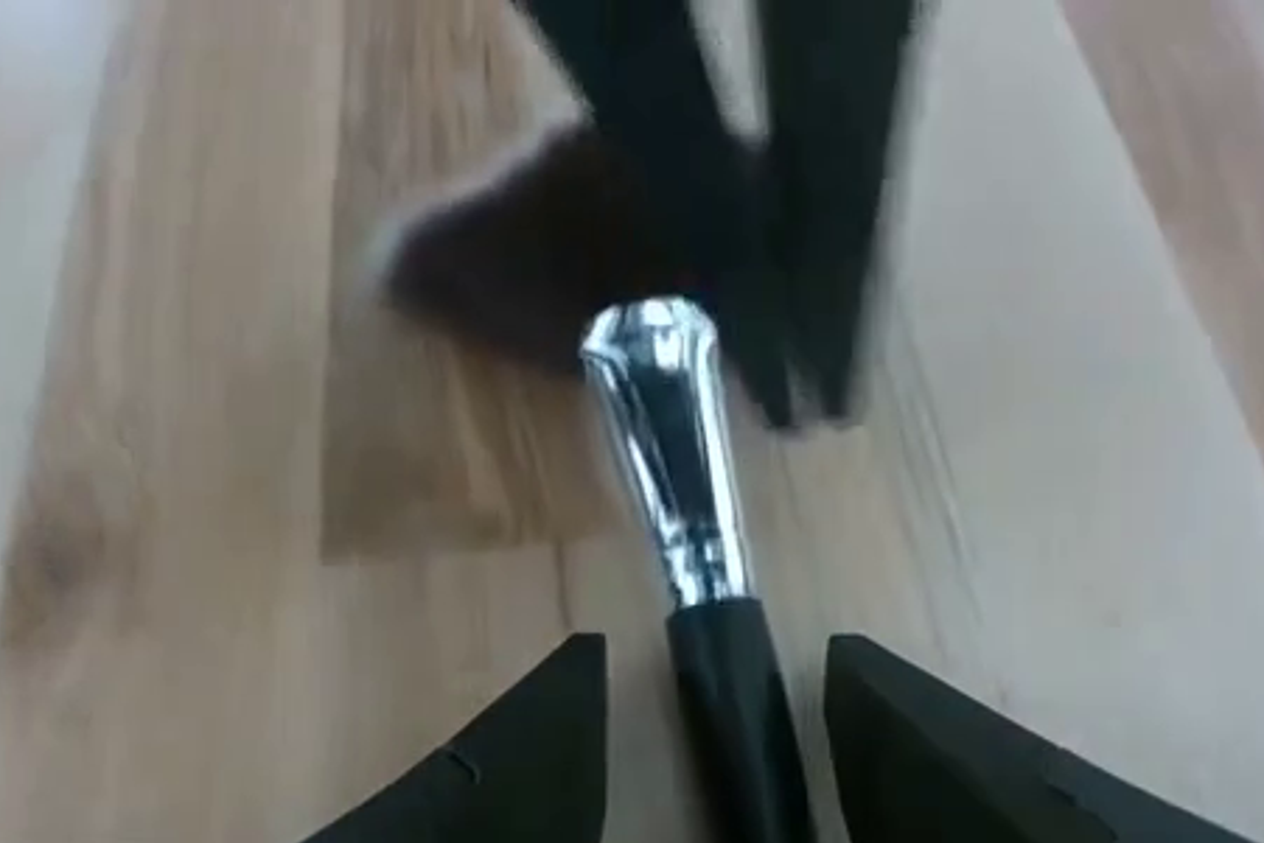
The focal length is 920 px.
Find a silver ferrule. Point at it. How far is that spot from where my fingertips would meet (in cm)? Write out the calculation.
Where the fingertips would meet: at (719, 661), depth ≈ 10.9 cm
Silver ferrule: at (648, 340), depth ≈ 11.6 cm
Ahead = object depth - fingertip depth = 11.6 - 10.9 = 0.7 cm
Right of the fingertips ≈ -0.8 cm
Down from the fingertips ≈ -4.0 cm
Straight-line distance = √(ahead² + right² + down²) = √(0.7² + (-0.8)² + (-4.0)²) = 4.1 cm
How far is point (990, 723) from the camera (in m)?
0.080
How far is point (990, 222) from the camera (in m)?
0.140
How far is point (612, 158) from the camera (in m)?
0.147
